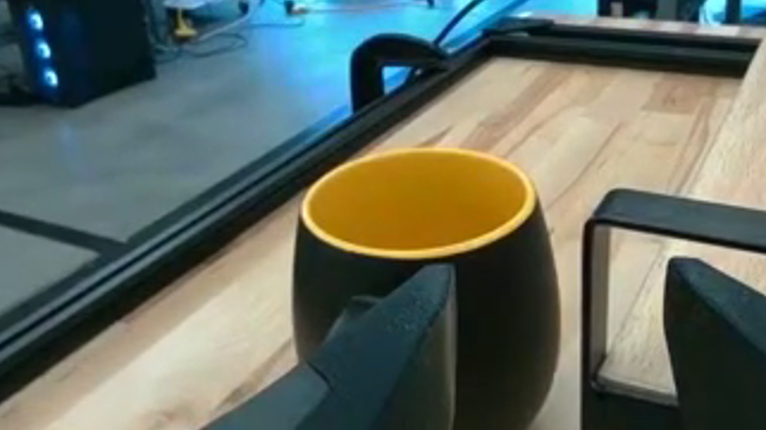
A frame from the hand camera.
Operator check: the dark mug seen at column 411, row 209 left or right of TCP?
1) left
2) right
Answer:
1
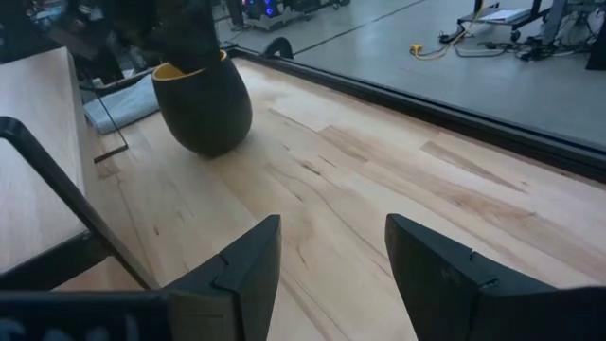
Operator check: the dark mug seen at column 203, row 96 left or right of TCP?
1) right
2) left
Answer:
2
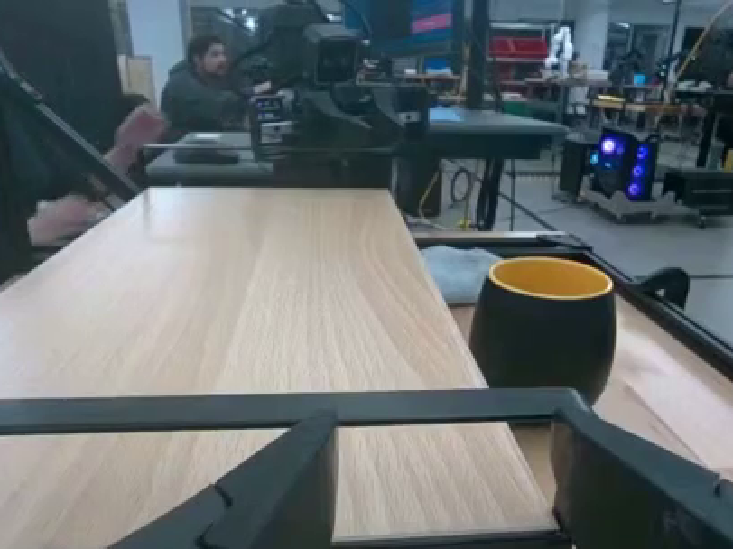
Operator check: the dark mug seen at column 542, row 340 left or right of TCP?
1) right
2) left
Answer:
1
